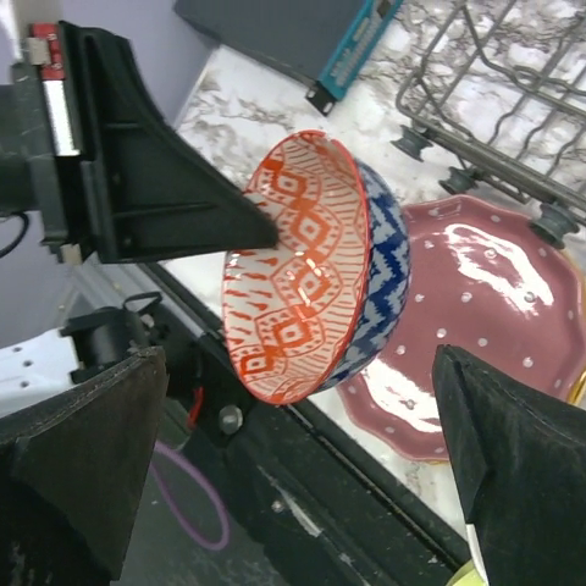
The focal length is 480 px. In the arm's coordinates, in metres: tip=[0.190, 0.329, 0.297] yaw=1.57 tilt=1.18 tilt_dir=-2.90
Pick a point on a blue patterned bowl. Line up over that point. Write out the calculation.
Blue patterned bowl: pixel (386, 286)
Spot straight below the gripper: (339, 365)
Offset right in the picture ~ 0.018 m
Offset up in the picture ~ 0.026 m
Picture right, in the arm's axes = (cos(yaw), sin(yaw)) = (cos(1.57), sin(1.57)) = (0.001, 1.000)
Picture up, in the arm's axes = (-sin(yaw), cos(yaw)) = (-1.000, 0.001)
Move = offset right * picture right + offset up * picture up = 0.018 * (0.001, 1.000) + 0.026 * (-1.000, 0.001) = (-0.026, 0.018) m
New position = tip + move = (0.190, 0.329) + (-0.026, 0.018) = (0.164, 0.347) m
Length of the move = sqrt((-0.026)**2 + 0.018**2) = 0.032 m
Already lined up (within 0.02 m)? 0.032 >= 0.02, so no
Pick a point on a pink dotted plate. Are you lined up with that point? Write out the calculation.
Pink dotted plate: pixel (495, 293)
Spot straight below the gripper: (339, 365)
Offset right in the picture ~ 0.019 m
Offset up in the picture ~ 0.067 m
Picture right, in the arm's axes = (cos(yaw), sin(yaw)) = (cos(1.57), sin(1.57)) = (0.001, 1.000)
Picture up, in the arm's axes = (-sin(yaw), cos(yaw)) = (-1.000, 0.001)
Move = offset right * picture right + offset up * picture up = 0.019 * (0.001, 1.000) + 0.067 * (-1.000, 0.001) = (-0.067, 0.019) m
New position = tip + move = (0.190, 0.329) + (-0.067, 0.019) = (0.123, 0.348) m
Length of the move = sqrt((-0.067)**2 + 0.019**2) = 0.070 m
Lined up (within 0.02 m)? 0.070 >= 0.02, so no
